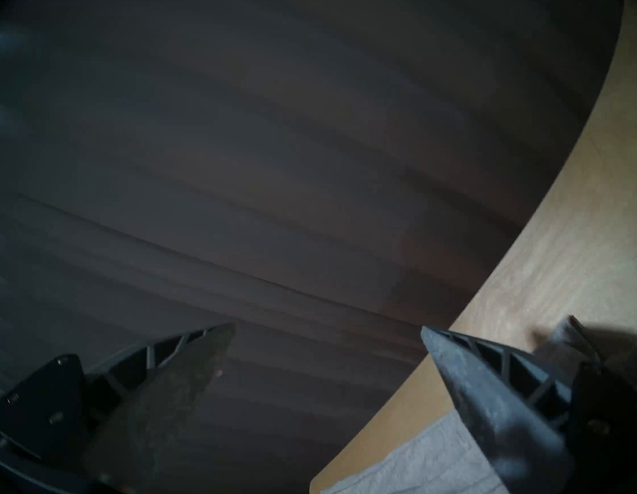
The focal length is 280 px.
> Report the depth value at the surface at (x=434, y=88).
64.0 cm
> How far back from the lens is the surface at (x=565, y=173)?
21.8 cm
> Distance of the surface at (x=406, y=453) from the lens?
27.5 cm
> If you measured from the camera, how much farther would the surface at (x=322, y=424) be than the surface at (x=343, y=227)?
38.7 cm
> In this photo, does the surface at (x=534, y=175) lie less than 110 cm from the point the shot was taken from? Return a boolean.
true
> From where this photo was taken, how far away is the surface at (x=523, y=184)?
77.7 cm
